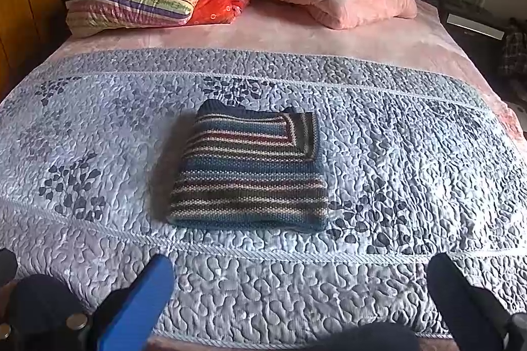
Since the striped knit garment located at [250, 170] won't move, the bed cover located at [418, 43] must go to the left in the image to meet it.
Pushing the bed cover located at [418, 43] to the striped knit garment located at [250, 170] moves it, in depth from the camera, closer
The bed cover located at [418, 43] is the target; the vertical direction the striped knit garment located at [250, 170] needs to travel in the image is up.
